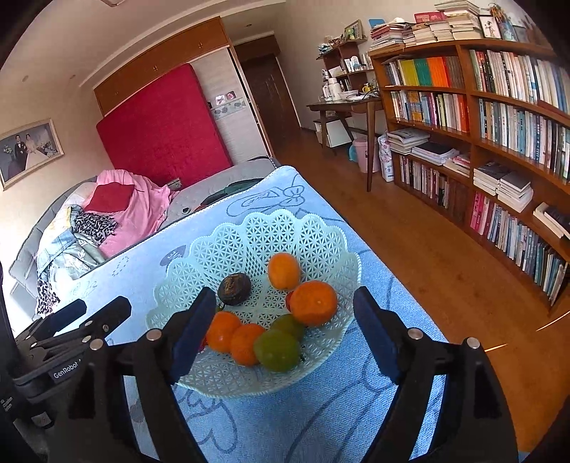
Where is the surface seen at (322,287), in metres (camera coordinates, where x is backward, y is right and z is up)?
(-0.170, 0.032, -0.043)

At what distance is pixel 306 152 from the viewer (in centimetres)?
311.9

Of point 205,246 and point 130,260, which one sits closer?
point 205,246

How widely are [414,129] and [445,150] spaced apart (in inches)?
13.38

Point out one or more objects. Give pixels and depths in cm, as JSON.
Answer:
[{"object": "bed", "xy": [214, 182], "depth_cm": 195.8}]

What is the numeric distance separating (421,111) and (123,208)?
228.3cm

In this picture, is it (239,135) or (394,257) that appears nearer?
(394,257)

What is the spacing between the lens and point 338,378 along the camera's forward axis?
143 mm

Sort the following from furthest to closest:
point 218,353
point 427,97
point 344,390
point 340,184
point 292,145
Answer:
point 292,145 → point 340,184 → point 427,97 → point 218,353 → point 344,390

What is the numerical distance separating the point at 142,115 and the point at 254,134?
5.742ft

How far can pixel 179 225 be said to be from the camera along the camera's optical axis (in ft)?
1.568

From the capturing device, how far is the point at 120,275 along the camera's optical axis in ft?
1.284

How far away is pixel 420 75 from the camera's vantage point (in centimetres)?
87.2

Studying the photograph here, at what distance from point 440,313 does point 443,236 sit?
54.3 cm

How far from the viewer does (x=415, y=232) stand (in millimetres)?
1180

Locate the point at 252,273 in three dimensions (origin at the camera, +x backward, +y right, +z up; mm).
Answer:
(-269, -37, -50)

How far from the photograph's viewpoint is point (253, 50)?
11.301ft

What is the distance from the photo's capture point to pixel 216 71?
2446mm
